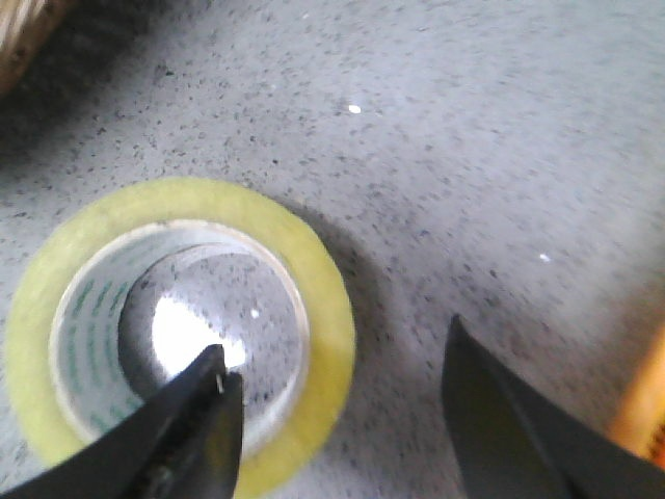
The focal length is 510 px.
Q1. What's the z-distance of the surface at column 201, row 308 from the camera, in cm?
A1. Roughly 21.0 centimetres.

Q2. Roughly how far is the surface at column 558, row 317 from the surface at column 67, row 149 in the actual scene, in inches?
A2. Roughly 8.5 inches.

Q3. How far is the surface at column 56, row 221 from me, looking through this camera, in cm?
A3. Roughly 21.2 centimetres.

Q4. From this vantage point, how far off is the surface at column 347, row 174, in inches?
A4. Roughly 8.6 inches.

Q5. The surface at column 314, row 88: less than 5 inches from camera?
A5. No.

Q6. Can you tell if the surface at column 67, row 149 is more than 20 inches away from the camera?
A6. No.

